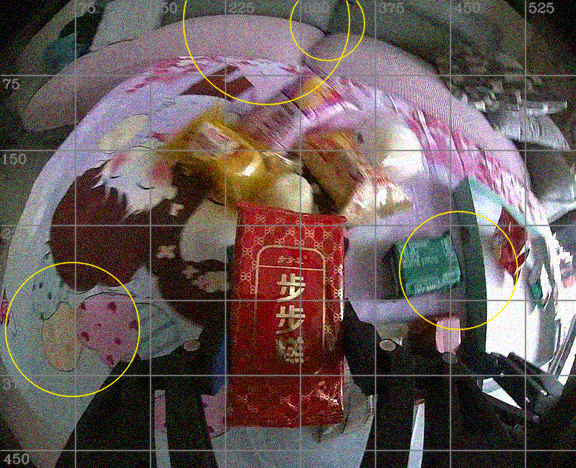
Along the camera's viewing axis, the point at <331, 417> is 8 cm out.
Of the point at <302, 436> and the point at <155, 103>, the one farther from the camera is the point at <155, 103>.
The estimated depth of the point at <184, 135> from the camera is 14 cm.
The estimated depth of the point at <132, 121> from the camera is 18 cm.
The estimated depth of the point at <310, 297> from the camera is 10 cm.
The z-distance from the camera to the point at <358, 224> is 16 cm.
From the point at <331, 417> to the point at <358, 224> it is 13 cm.
